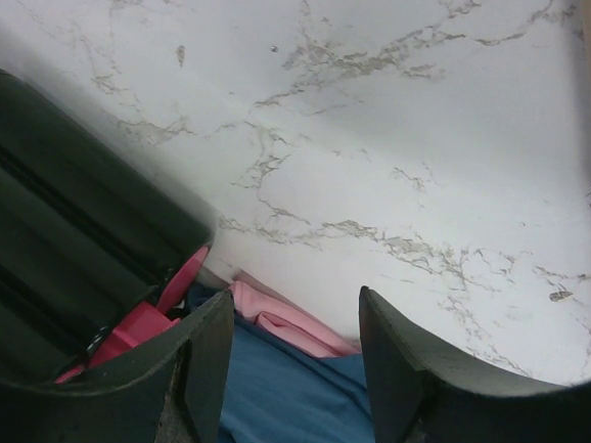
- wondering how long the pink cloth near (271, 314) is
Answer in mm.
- roughly 98 millimeters
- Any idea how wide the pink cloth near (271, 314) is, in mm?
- roughly 24 millimeters
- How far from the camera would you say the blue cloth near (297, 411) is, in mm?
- roughly 331 millimeters
